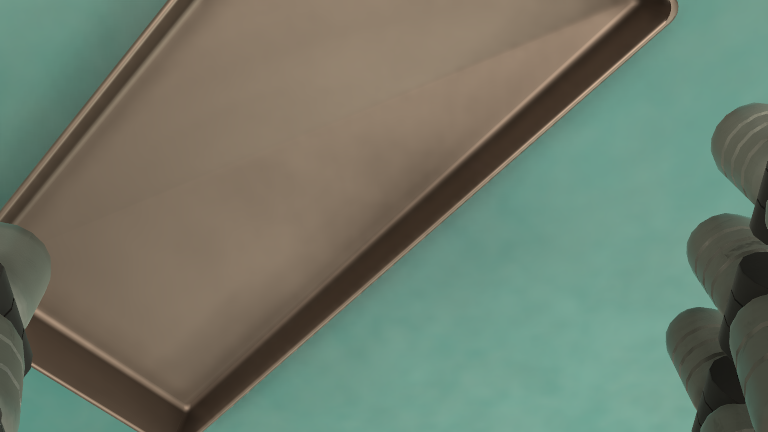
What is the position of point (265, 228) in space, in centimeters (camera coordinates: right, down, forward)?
(-9.1, 1.0, 47.4)

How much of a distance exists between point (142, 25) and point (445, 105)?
0.21 metres

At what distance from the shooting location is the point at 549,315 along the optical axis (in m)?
0.52

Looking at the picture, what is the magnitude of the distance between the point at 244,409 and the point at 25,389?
19.1 centimetres

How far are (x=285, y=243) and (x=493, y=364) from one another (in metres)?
0.21

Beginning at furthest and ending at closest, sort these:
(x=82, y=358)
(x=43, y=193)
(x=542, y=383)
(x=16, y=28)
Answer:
1. (x=542, y=383)
2. (x=82, y=358)
3. (x=43, y=193)
4. (x=16, y=28)

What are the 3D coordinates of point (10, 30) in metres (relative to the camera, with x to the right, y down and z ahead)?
(-0.248, -0.123, 0.411)

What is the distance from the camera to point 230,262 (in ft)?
1.59

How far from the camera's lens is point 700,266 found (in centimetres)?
19.4

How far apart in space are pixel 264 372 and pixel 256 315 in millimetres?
51

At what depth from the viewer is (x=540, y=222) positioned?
1.579 feet

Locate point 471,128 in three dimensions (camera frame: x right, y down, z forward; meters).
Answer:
(0.062, -0.062, 0.441)

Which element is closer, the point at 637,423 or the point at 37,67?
the point at 37,67

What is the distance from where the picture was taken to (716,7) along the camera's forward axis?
0.41 meters

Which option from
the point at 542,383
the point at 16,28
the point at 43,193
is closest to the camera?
the point at 16,28

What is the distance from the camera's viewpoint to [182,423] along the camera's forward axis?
1.763ft

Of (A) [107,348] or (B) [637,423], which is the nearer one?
(A) [107,348]

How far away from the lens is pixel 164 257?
0.48 m

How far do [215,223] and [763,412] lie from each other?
0.40 metres

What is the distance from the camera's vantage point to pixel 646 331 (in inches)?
20.85

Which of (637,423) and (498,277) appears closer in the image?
(498,277)

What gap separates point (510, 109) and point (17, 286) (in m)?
0.34

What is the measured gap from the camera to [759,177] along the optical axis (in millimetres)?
162
